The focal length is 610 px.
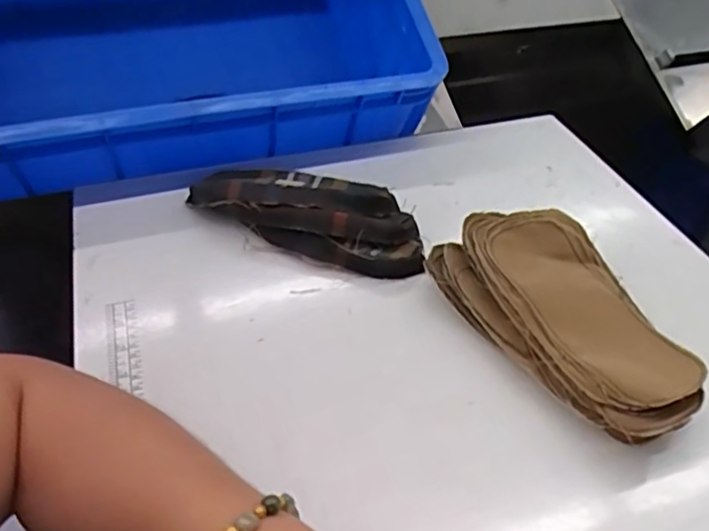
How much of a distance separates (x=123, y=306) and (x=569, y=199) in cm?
43.1

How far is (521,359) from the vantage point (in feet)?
1.456

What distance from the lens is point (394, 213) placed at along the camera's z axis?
540 millimetres

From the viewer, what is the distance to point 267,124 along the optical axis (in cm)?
60.0

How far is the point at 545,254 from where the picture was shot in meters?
0.492

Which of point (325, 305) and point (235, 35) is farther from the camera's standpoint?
point (235, 35)

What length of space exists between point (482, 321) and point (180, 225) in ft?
0.911

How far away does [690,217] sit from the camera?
1.240 m

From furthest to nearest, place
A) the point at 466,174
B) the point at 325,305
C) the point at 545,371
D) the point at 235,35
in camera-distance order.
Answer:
the point at 235,35 > the point at 466,174 > the point at 325,305 > the point at 545,371

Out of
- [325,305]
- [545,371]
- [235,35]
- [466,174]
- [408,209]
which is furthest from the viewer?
[235,35]

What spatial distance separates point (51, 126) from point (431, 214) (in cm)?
35.1

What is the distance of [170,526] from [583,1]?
95.7 centimetres

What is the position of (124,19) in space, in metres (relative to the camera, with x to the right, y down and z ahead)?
(-0.302, -0.324, 0.806)

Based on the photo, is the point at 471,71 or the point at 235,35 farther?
the point at 471,71

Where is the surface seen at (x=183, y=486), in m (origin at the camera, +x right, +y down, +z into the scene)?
(-0.086, 0.111, 0.303)

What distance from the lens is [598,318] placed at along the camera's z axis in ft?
1.439

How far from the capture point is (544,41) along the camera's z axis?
1.682m

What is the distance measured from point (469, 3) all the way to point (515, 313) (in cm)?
71.9

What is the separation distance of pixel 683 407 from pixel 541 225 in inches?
7.23

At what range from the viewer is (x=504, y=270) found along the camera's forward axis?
1.579ft

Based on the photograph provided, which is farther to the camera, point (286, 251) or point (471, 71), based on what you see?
point (471, 71)

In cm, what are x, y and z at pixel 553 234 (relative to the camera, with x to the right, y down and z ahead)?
(16.1, -2.5, 49.8)

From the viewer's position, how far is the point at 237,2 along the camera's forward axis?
0.847 m
